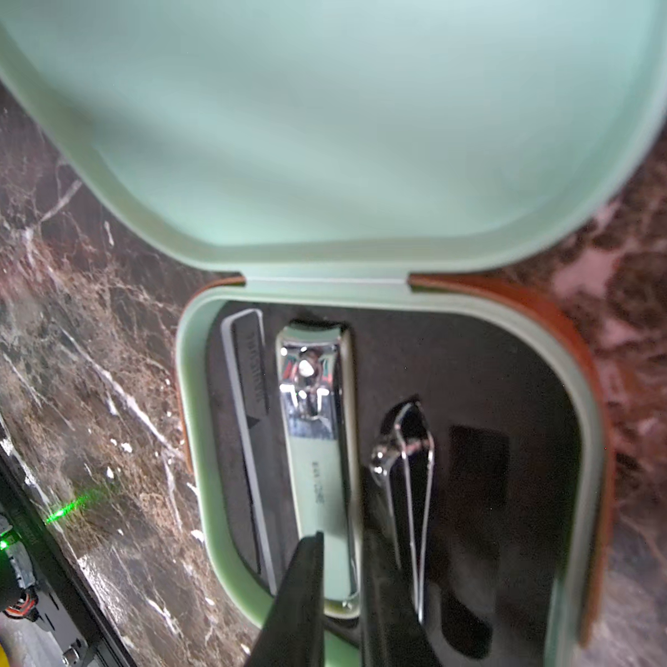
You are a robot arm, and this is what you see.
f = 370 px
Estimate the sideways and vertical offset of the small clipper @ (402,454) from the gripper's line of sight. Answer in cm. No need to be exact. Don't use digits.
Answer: Right one centimetre, up three centimetres
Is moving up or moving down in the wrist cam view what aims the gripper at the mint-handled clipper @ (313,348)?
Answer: Up
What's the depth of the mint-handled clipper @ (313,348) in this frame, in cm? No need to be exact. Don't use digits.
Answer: Nine centimetres
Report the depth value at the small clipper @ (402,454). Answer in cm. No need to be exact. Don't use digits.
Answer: Nine centimetres
